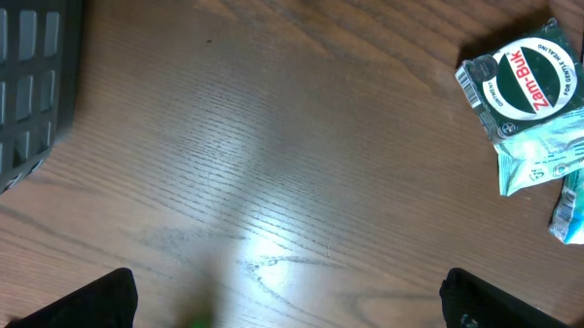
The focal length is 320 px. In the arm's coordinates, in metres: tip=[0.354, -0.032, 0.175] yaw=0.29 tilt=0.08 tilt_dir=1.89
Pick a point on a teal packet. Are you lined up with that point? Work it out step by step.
Teal packet: pixel (571, 227)
Going straight down, the gripper lands at: (285, 136)
Gap right in the picture ≈ 0.243 m
Gap up in the picture ≈ -0.068 m
Picture right, in the arm's axes = (cos(yaw), sin(yaw)) = (cos(0.29), sin(0.29)) = (0.958, 0.286)
Picture up, in the arm's axes = (-sin(yaw), cos(yaw)) = (-0.286, 0.958)
Move = gap right × picture right + gap up × picture up = 0.243 × (0.958, 0.286) + (-0.068) × (-0.286, 0.958) = (0.252, 0.004) m
Goal = tip + move = (0.354, -0.032) + (0.252, 0.004) = (0.606, -0.028) m
Length of the move = √(0.252² + 0.004²) = 0.252 m
Lined up (within 0.02 m)? 0.252 ≥ 0.02, so no
